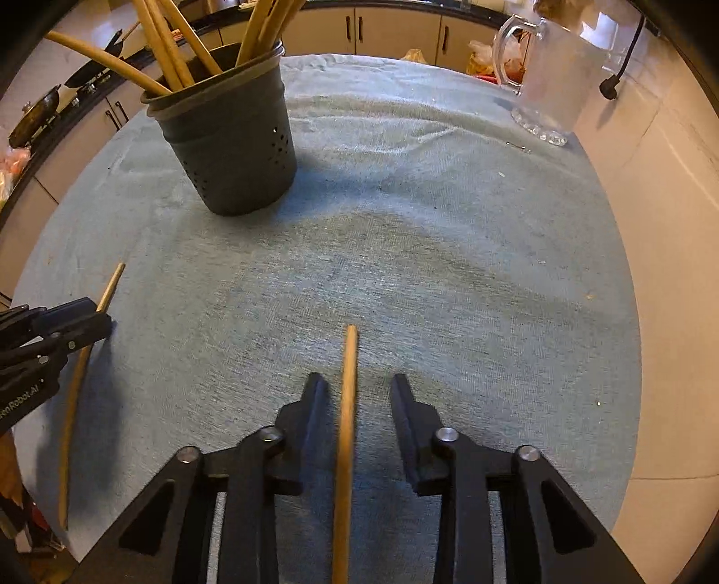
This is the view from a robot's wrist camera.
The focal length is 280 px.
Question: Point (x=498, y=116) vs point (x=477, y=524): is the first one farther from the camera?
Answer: Yes.

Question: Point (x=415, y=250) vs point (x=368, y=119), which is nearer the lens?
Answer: Point (x=415, y=250).

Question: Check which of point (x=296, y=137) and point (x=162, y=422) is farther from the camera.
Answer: Point (x=296, y=137).

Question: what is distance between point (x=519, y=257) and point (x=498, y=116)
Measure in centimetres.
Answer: 20.4 cm.

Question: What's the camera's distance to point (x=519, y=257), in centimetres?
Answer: 15.1 cm.

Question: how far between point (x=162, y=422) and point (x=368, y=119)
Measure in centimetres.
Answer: 27.7 cm.

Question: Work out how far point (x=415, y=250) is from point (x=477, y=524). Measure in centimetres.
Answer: 13.7 cm.

